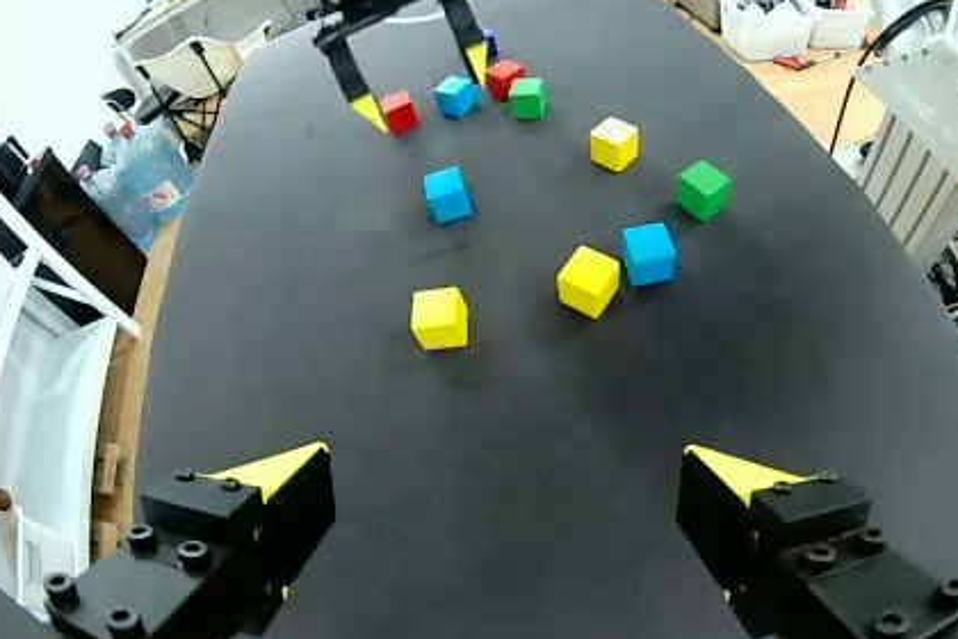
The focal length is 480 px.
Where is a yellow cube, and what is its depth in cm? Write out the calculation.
Position in the image: (589, 277)
Opposite edges: (574, 306), (603, 254)
Size in pixels = √((603 - 574)² + (306 - 254)²) = 60 px
True size ≈ 3.9 cm
Distance = focal length × true size / size in pixels = 480 × 3.9 / 60 = 31.2 cm
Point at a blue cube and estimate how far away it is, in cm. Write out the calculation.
Position in the image: (651, 256)
Opposite edges: (645, 227), (654, 283)
Size in pixels = √((654 - 645)² + (283 - 227)²) = 57 px
True size ≈ 3.9 cm
Distance = focal length × true size / size in pixels = 480 × 3.9 / 57 = 32.8 cm
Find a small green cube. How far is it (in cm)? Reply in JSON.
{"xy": [530, 94], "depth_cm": 43.5}
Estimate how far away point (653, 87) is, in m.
0.46
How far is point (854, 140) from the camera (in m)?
1.33
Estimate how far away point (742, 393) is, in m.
0.27
